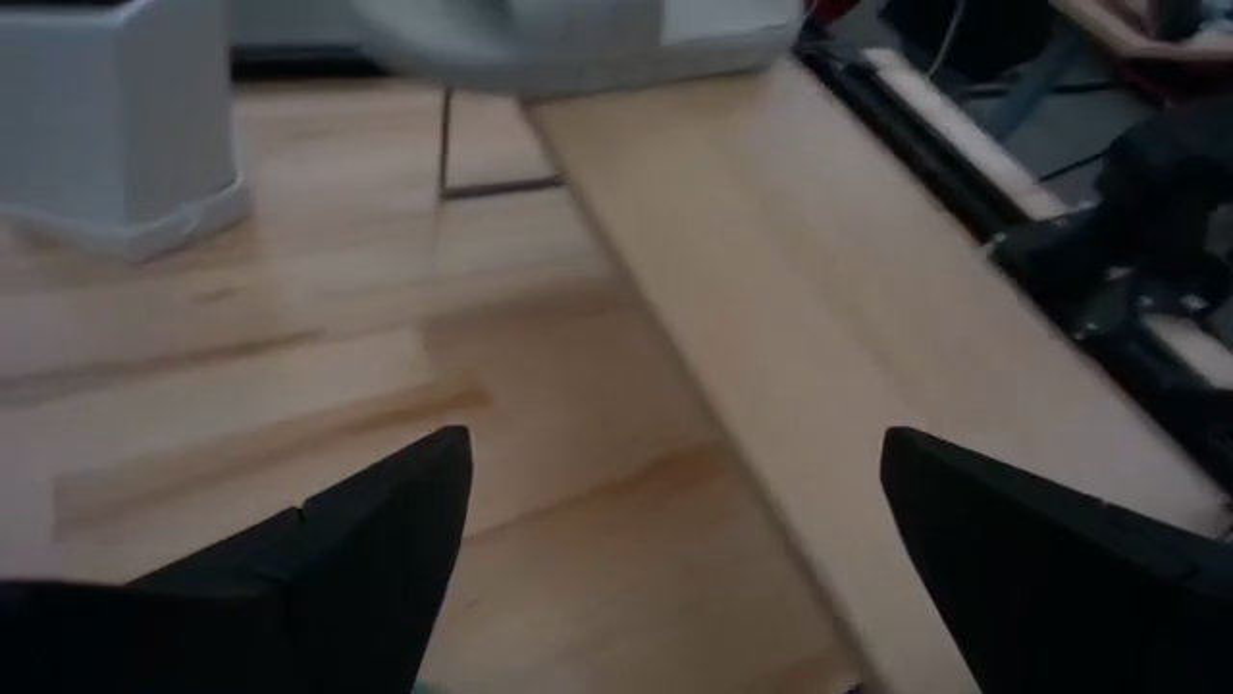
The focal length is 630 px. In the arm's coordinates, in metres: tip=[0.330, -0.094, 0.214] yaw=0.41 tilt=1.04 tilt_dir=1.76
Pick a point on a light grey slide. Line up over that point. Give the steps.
Light grey slide: pixel (532, 49)
Going straight down, the gripper lands at: (472, 685)
Gap right in the picture: about -0.033 m, ignoring height (the point only appears right of the landing spot because of the viewpoint)
Gap up in the picture: about 0.219 m
Picture right, in the arm's axes = (cos(yaw), sin(yaw)) = (cos(0.41), sin(0.41)) = (0.917, 0.399)
Picture up, in the arm's axes = (-sin(yaw), cos(yaw)) = (-0.399, 0.917)
Move = gap right * picture right + gap up * picture up = -0.033 * (0.917, 0.399) + 0.219 * (-0.399, 0.917) = (-0.118, 0.188) m
Goal = tip + move = (0.330, -0.094) + (-0.118, 0.188) = (0.212, 0.094) m
Distance to move = sqrt((-0.118)^2 + 0.188^2) = 0.222 m
Lined up before moving (within 0.02 m)? 0.222 >= 0.02, so no
